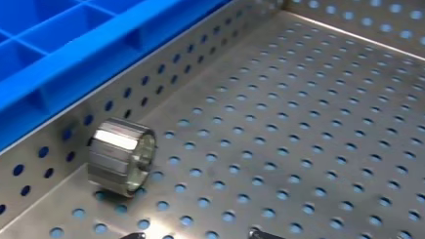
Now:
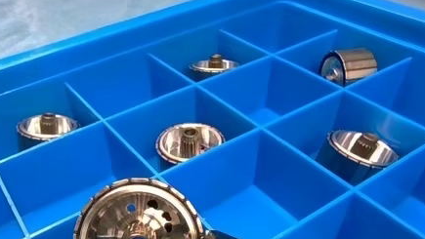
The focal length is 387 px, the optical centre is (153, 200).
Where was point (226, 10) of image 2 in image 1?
out of view
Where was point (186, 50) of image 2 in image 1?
out of view
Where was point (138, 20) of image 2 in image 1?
out of view
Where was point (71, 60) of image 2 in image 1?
out of view
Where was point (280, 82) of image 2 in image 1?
out of view
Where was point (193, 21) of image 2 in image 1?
out of view
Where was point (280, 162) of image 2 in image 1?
[43, 8]
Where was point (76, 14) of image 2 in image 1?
out of view
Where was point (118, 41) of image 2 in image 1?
out of view
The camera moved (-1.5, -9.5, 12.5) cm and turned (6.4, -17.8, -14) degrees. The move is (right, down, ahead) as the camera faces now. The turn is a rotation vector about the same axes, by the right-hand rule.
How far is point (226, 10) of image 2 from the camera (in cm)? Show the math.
Match in image 1: out of view, so can't triangulate
Estimated depth ~ 24.4 cm
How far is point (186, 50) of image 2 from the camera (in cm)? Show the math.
Match in image 1: out of view, so can't triangulate
Estimated depth ~ 24.0 cm
